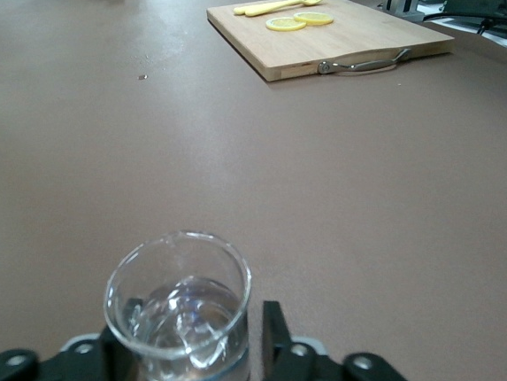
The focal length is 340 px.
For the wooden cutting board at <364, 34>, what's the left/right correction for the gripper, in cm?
Should be 19.0cm right.
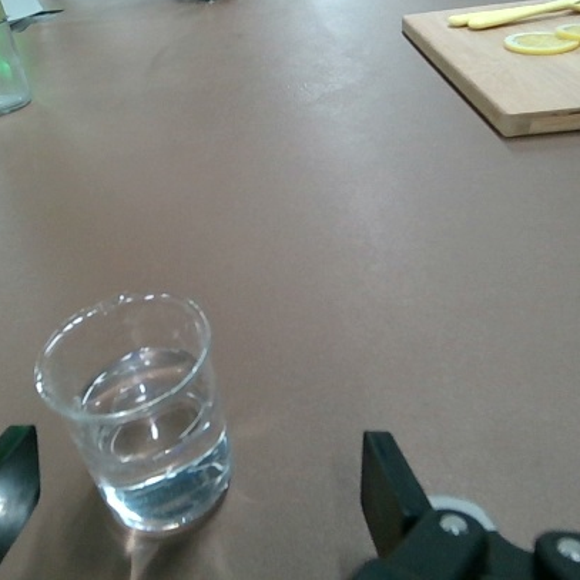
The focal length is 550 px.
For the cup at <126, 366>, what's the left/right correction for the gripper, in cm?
Should be 2.7cm left.
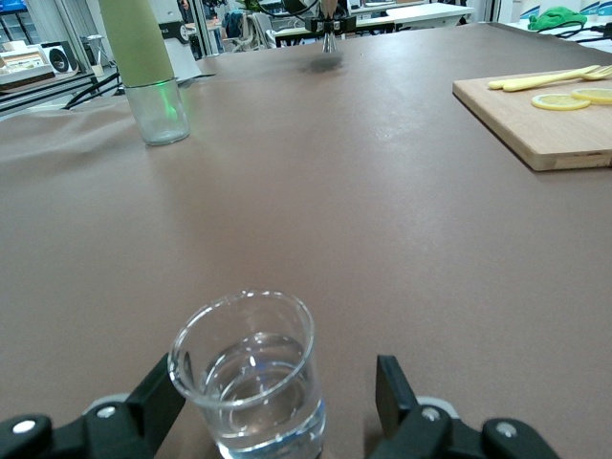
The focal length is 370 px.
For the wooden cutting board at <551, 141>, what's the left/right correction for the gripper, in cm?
Should be 23.7cm right.
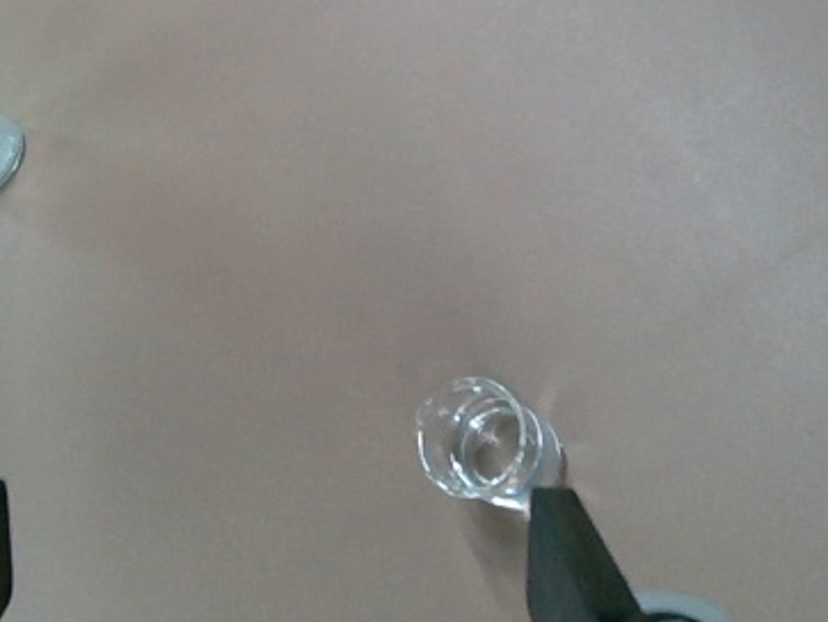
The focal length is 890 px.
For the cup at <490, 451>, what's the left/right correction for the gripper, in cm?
Should be 8.6cm right.
